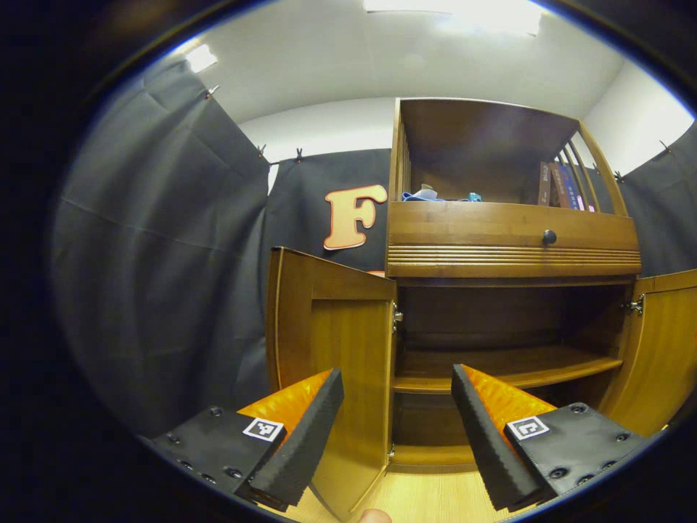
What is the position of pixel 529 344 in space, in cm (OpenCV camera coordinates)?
(57.4, 31.4, 53.8)

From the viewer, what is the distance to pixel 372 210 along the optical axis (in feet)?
3.066

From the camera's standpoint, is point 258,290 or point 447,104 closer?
point 447,104

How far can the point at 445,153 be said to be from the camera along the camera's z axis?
697mm

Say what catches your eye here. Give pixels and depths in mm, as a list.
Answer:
- wooden shoe cabinet [509,247]: 312 mm

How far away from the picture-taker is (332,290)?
0.187 m

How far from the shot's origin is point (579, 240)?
25.8cm

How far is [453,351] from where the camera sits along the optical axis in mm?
604

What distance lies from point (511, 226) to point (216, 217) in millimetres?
907

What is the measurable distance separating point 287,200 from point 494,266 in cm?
101.7

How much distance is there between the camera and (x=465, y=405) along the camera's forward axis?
86mm

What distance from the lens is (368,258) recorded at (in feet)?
2.929

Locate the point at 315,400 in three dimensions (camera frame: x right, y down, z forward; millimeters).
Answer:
(-20, 79, 98)

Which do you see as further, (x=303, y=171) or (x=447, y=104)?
(x=303, y=171)

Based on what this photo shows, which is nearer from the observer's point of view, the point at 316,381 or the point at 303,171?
the point at 316,381

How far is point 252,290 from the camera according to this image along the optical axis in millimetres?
913

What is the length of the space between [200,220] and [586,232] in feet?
3.471

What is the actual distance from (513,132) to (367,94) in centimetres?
209.2
